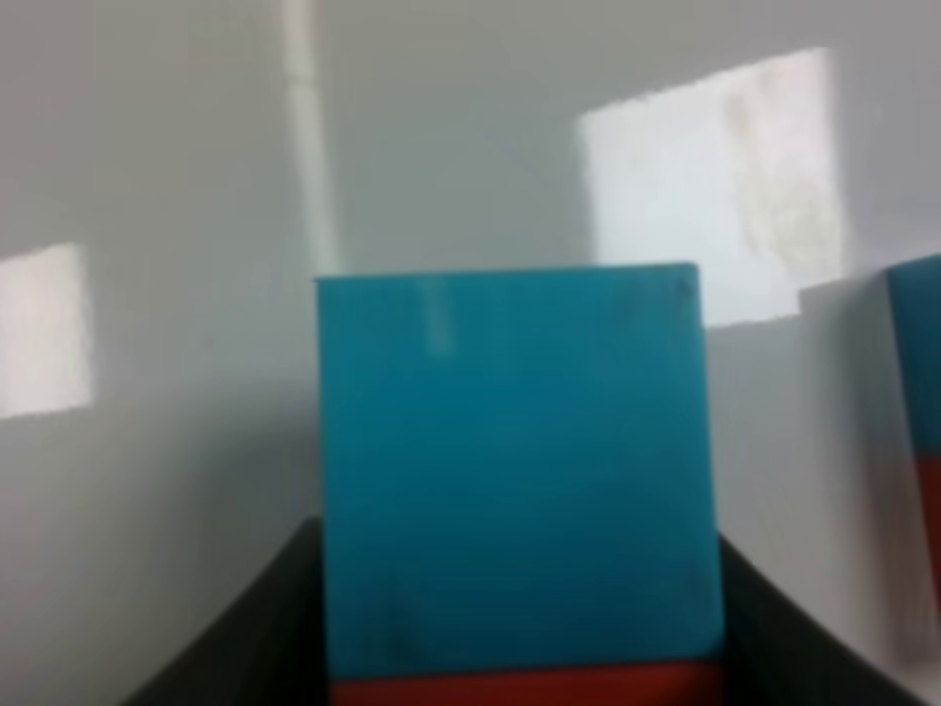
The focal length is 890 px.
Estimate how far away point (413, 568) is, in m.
0.103
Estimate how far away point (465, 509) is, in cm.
10.4
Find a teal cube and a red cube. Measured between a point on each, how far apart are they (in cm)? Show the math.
Teal cube: pixel (515, 471), depth ≈ 10.4 cm
Red cube: pixel (530, 686), depth ≈ 10.2 cm
Difference across the image ≈ 2.4 cm
Depth difference = 10.4 − 10.2 = 0.2 cm
Total distance = √(difference across the image² + depth difference²) = √(2.4² + 0.2²) = 2.4 cm
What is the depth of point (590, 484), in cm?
10.3
